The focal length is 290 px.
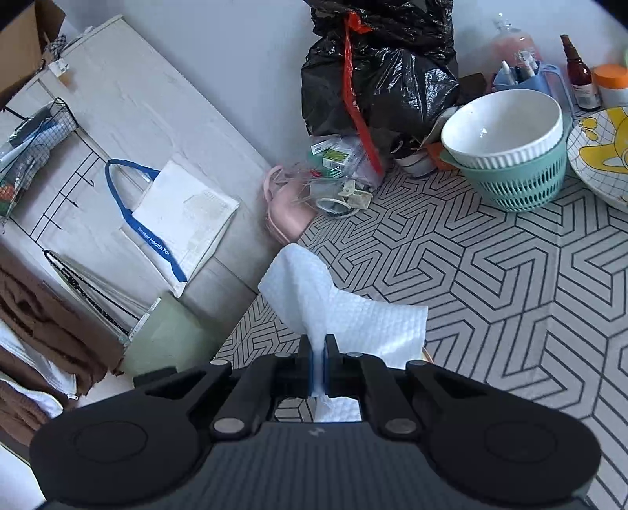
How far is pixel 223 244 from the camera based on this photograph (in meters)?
0.894

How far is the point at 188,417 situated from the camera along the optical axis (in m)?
0.055

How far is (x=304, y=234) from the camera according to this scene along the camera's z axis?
627 millimetres

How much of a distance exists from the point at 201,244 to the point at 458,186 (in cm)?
65.4

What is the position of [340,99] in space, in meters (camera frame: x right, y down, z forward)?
(0.040, -0.280, 0.419)

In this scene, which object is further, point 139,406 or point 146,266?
point 146,266

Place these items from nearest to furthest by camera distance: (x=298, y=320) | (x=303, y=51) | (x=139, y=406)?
(x=139, y=406), (x=298, y=320), (x=303, y=51)

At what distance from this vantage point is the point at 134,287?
0.712 metres

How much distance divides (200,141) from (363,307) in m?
0.884

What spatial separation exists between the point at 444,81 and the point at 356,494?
447mm

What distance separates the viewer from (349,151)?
1.583ft

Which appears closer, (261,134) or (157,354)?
(157,354)

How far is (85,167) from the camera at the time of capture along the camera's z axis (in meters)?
0.599

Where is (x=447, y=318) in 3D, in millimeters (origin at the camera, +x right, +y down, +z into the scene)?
(127, 46, 260)

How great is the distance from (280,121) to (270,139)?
103mm

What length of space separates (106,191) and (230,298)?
521 mm

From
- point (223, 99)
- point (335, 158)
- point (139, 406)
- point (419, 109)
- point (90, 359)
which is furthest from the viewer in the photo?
point (223, 99)

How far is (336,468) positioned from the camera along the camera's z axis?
0.144ft

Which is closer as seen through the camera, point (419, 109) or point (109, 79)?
point (419, 109)

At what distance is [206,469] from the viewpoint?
0.041 metres

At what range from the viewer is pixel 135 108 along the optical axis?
0.677 metres

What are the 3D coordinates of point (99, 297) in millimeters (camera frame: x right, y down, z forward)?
(-583, 71, 634)

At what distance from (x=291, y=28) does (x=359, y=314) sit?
66.4 cm
